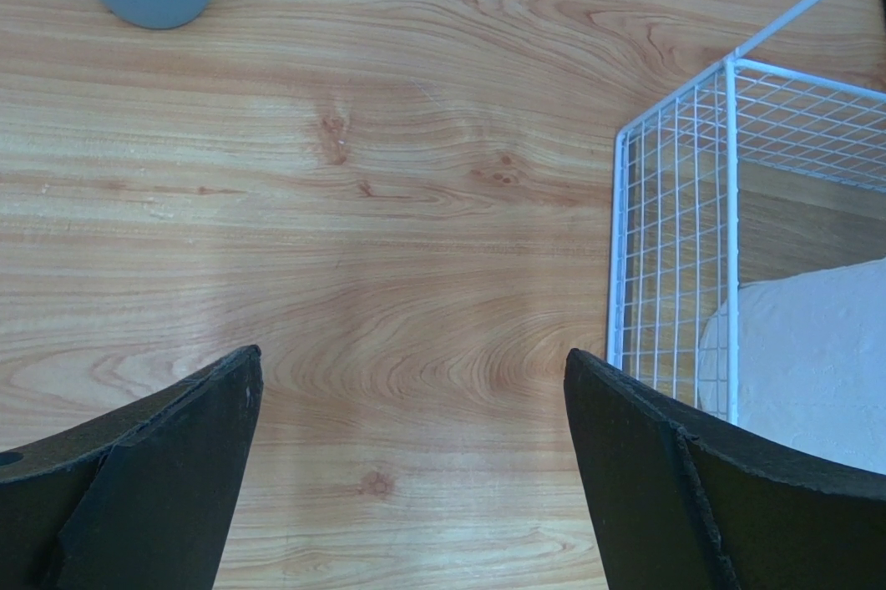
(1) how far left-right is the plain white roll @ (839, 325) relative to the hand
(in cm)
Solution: Estimate: 17.2 centimeters to the right.
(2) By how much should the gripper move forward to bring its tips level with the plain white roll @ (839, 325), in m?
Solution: That'd be 0.050 meters.
